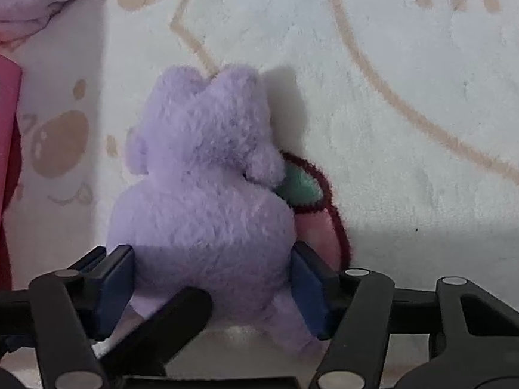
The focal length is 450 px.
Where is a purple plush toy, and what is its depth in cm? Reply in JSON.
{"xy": [206, 195], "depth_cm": 13.5}
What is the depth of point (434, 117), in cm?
13.9
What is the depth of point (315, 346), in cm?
12.6
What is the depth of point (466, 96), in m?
0.134
